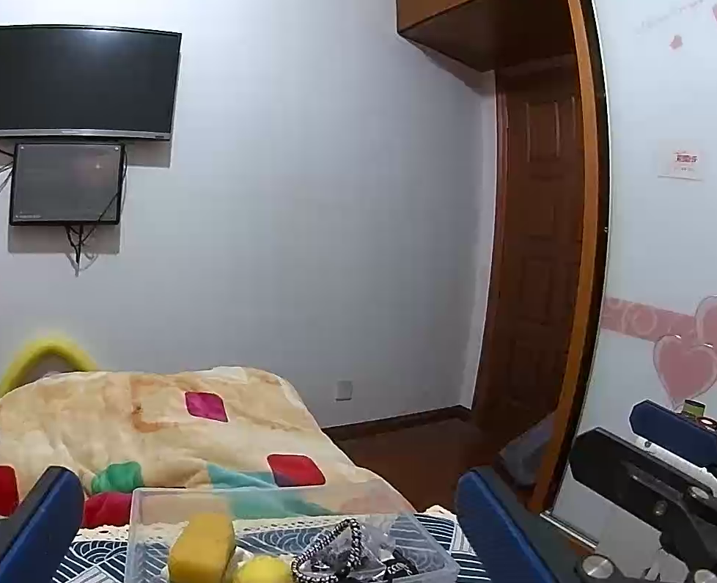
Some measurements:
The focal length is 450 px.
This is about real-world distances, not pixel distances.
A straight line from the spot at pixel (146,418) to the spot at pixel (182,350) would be 0.9 m long.
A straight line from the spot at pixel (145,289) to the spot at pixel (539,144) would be 2.0 m long.
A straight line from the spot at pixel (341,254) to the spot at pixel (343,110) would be 0.6 m long.
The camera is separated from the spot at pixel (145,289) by 1.5 m.
